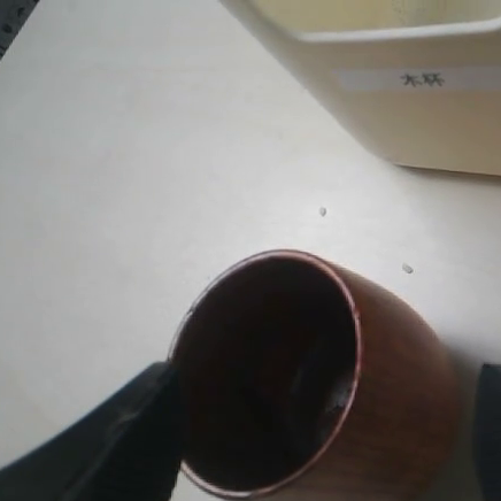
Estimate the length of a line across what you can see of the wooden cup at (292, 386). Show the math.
True size ≈ 8.7 cm
Edge pixels: (176, 338), (448, 452)
Size in pixels = √((448 − 176)² + (452 − 338)²) = 295 px
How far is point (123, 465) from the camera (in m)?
0.089
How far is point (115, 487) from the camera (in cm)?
8.6
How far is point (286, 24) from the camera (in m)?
0.174
